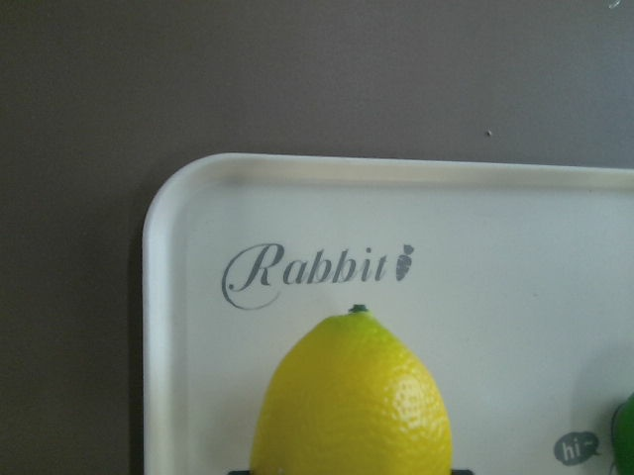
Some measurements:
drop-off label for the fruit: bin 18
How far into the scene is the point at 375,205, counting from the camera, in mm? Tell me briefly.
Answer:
The range from the camera to the point at 375,205 is 212 millimetres.
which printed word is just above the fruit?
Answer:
The word "Rabbit" is printed just above it.
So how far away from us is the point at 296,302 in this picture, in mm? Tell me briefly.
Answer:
The range from the camera to the point at 296,302 is 199 millimetres.
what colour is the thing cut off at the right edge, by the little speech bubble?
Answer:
It's green.
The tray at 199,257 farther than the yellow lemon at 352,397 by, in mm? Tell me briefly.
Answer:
Depth-wise, the tray at 199,257 exceeds the yellow lemon at 352,397 by 67 millimetres.
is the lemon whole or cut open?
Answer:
The lemon looks whole.
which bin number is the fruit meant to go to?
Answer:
It should go to bin 18.
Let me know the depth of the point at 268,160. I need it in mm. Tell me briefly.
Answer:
The point at 268,160 appears at a camera distance of 194 millimetres.
